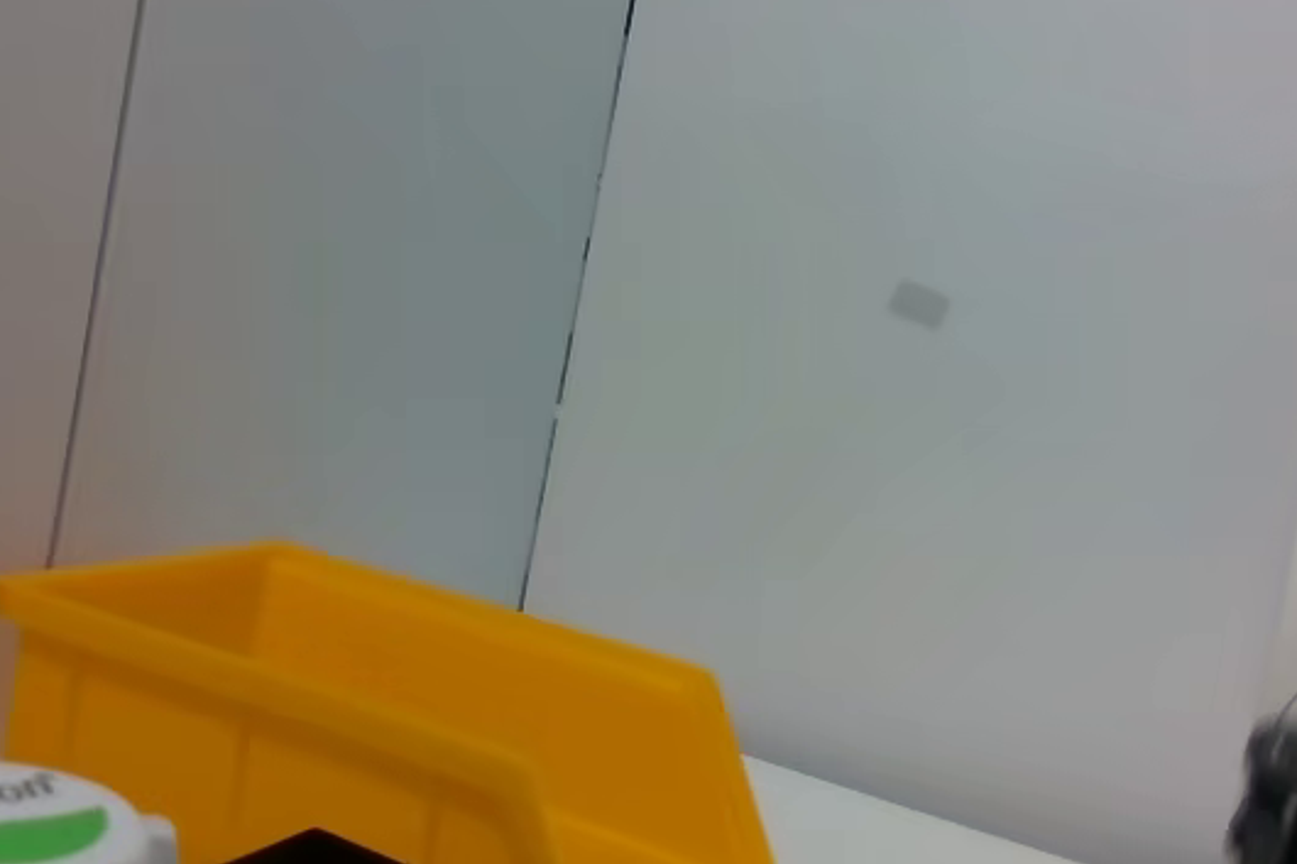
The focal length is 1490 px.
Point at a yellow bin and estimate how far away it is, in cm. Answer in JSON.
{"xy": [265, 691], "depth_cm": 40.8}
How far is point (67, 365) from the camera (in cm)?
52.5
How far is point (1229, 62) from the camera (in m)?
0.775
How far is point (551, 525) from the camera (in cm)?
91.6
